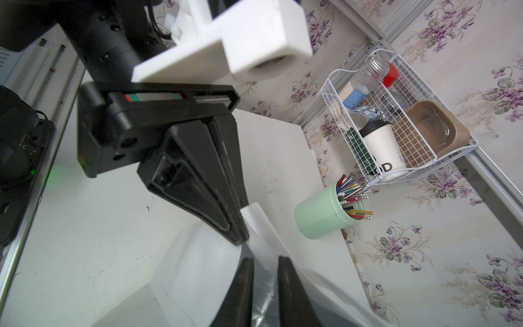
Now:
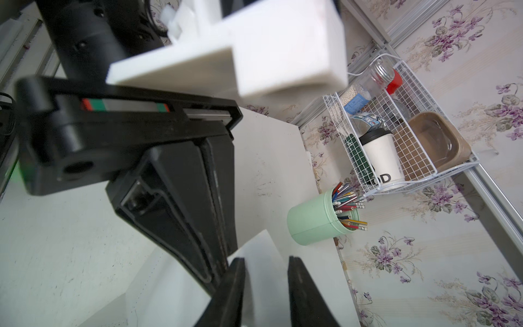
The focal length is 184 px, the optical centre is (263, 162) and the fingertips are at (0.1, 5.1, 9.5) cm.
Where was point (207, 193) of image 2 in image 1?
[217, 160]
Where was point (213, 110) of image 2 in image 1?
[215, 95]
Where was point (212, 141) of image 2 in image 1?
[218, 118]
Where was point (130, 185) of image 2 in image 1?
[158, 161]
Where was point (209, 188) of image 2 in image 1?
[218, 156]
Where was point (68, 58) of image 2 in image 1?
[97, 69]
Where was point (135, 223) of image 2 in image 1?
[164, 194]
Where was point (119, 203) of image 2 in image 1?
[150, 179]
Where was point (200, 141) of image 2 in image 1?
[209, 119]
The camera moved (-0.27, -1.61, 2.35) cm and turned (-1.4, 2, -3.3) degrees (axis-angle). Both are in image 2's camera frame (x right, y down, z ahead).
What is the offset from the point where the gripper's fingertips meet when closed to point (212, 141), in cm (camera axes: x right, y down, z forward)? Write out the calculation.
In image 1: (218, 118)
Lens distortion: small, but non-square pixels can throw off triangulation
Estimated depth ~ 10.2 cm
Right of the camera = (x - centre x) * depth / focal length = (212 - 263) * 10.2 / 184 = -2.8 cm
Down from the camera = (y - centre y) * depth / focal length = (141 - 162) * 10.2 / 184 = -1.2 cm
From the fingertips = (right, down, depth) - fingertips = (-2.8, -1.2, 10.2) - (0.1, 5.1, 9.5) = (-2.9, -6.3, 0.7) cm
Between the fingers? no
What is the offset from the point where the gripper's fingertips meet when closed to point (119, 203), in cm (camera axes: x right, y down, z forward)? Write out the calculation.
In image 1: (150, 179)
Lens distortion: small
With the camera's turn undone = (150, 179) rotated by (1.4, -2, 3.3) degrees = (140, 168)
Disparity in y = 168 - 203 = -35 px
Pixels from centre = 168 - 162 = 6 px
Depth = (focal length * move down - pixels from centre * move ahead) / disparity = (184 * (-1.61) - 6 * 2.35) / (-35) = (-296.24 - 14.1) / (-35) = -310.34 / (-35) = 8.9 cm
Right of the camera = (x - centre x) * depth / focal length = (119 - 263) * 8.9 / 184 = -7.0 cm
Down from the camera = (y - centre y) * depth / focal length = (203 - 162) * 8.9 / 184 = 2.0 cm
From the fingertips = (right, down, depth) - fingertips = (-7.0, 2.0, 8.9) - (0.1, 5.1, 9.5) = (-7.1, -3.1, -0.6) cm
Between the fingers? no
